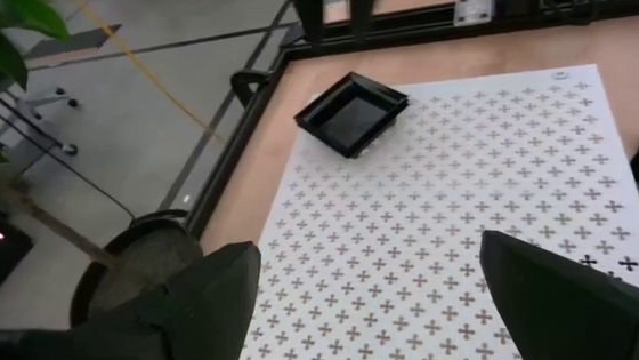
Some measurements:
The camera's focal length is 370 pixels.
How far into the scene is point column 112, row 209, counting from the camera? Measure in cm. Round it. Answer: The camera is 209 centimetres from point column 112, row 209.
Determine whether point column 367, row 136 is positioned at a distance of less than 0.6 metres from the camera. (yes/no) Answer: yes
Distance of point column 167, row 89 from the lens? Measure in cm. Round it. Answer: 280 centimetres, roughly.
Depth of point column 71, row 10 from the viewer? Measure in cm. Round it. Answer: Depth: 443 centimetres.
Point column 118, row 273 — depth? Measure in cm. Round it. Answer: Around 36 centimetres.
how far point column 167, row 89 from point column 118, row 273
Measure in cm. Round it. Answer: About 273 centimetres.
